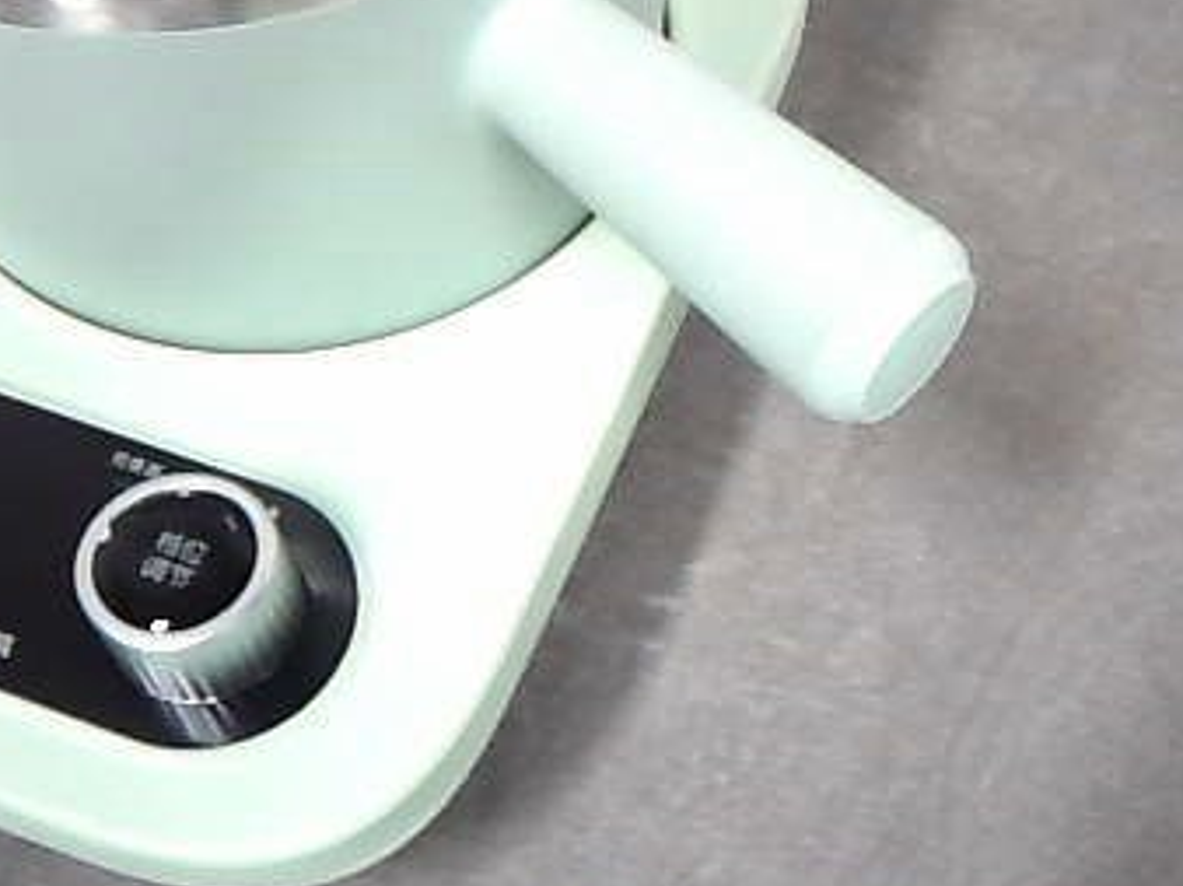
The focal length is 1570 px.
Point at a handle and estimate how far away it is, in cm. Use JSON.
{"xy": [834, 281], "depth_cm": 22.1}
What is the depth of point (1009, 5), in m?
0.41
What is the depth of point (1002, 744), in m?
0.32
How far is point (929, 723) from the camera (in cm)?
32.2
